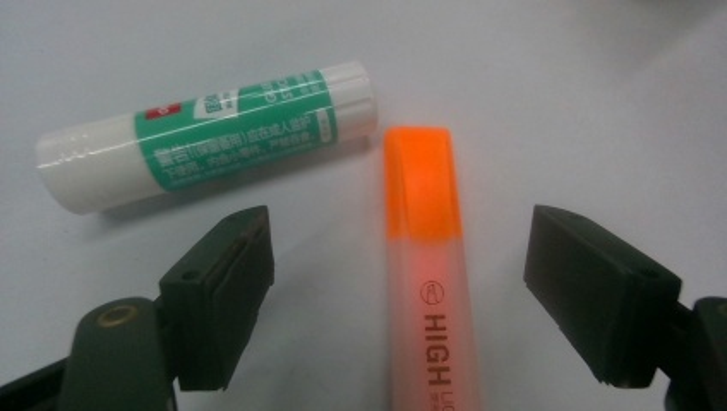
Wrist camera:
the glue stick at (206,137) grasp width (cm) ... 2.4
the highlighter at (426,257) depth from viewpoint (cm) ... 11.5
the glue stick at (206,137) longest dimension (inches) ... 3.9
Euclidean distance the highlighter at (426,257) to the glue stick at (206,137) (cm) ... 7.5
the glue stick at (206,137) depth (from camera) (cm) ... 11.0
